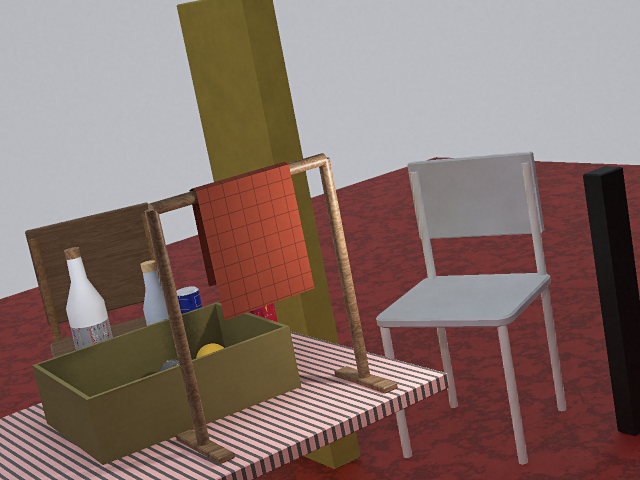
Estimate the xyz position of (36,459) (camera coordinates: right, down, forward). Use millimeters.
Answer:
(-503, 389, 2067)

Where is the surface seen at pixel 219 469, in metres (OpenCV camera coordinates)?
(-0.162, 0.369, 1.875)

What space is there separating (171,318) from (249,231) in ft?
0.643

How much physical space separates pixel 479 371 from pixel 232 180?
246.9 centimetres

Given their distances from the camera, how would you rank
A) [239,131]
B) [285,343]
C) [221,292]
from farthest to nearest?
[239,131] → [285,343] → [221,292]

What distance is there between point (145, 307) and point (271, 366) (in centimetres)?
36.9

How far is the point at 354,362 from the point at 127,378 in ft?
1.484

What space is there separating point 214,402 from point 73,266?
0.428 metres

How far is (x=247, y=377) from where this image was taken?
2.110m

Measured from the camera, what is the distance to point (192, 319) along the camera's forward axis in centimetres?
236.5

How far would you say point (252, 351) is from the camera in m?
2.110

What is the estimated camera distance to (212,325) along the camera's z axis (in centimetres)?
239.0

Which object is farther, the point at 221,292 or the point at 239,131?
the point at 239,131

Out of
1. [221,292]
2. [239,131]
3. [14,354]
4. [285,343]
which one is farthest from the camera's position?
[14,354]

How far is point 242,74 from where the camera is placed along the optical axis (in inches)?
134.24

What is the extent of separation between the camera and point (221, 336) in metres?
2.404

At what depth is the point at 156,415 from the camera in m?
2.024

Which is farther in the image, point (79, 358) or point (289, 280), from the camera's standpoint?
point (79, 358)

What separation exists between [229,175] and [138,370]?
140.7 cm

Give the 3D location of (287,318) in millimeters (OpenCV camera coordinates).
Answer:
(-100, 243, 3603)

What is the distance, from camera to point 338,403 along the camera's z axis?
6.747 feet

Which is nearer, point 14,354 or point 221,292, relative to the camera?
point 221,292

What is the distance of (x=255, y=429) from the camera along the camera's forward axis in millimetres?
2011
